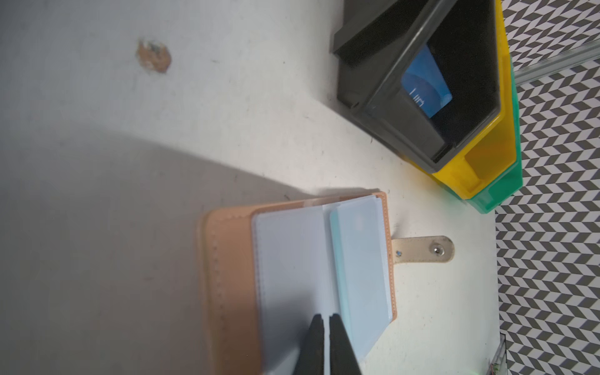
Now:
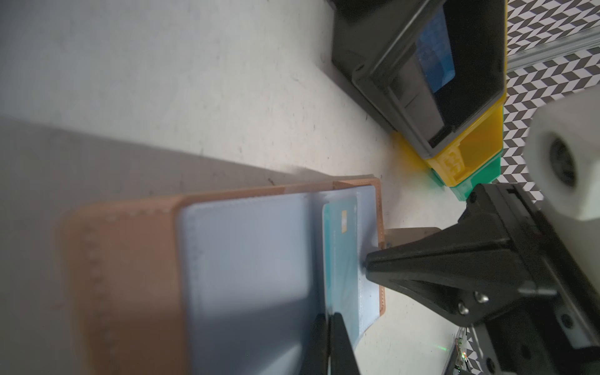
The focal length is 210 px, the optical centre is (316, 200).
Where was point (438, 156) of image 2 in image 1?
[442, 170]
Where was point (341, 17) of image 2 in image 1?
[344, 63]
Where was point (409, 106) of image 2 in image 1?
[404, 130]
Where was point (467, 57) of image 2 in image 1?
[464, 81]
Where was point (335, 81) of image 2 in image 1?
[340, 113]
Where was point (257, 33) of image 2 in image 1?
[276, 88]
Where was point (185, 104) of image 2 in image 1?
[227, 144]
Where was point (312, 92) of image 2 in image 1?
[320, 125]
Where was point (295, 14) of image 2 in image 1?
[305, 68]
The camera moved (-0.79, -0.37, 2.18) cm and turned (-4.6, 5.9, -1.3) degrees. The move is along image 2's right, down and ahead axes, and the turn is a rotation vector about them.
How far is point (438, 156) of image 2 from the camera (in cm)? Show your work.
Same point in image 1: (442, 170)
Lens distortion: small
Corrected for the turn = (442, 170) rotated by (4.6, -5.9, 1.3) degrees = (416, 157)
Disparity in x = 416 - 438 = -22 px
Pixels from centre = 416 - 316 = 100 px
Depth = (focal length · move right - pixels from centre · move ahead) / disparity = (210 · (-0.79) - 100 · 2.18) / (-22) = (-165.9 - 218) / (-22) = -383.9 / (-22) = 17.4 cm
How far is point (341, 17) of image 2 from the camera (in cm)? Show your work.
Same point in image 1: (344, 63)
Lens distortion: small, but non-square pixels can throw off triangulation
Depth by eye ≈ 11.9 cm
